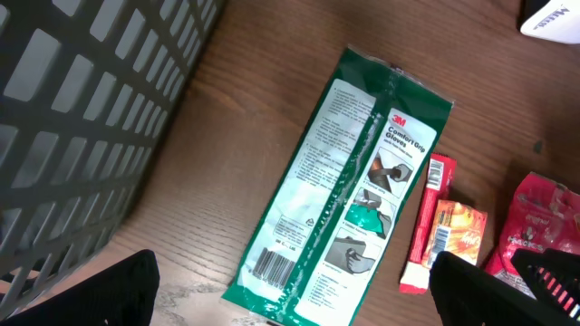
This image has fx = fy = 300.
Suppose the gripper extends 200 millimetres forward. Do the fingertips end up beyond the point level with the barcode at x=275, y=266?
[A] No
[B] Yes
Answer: [B] Yes
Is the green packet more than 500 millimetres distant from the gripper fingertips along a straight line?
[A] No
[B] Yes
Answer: [A] No
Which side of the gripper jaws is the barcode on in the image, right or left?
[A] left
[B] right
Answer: [A] left
